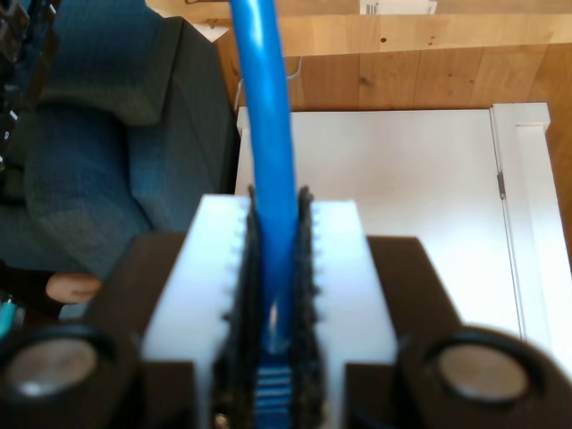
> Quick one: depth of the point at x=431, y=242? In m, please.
1.822 m
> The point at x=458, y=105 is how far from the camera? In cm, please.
208.7 cm
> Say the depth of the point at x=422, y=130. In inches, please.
81.3 in
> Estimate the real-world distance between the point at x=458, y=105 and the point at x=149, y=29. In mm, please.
1288 mm
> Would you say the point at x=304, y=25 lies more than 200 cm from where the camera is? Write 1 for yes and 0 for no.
0
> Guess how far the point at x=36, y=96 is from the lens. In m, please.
0.524 m
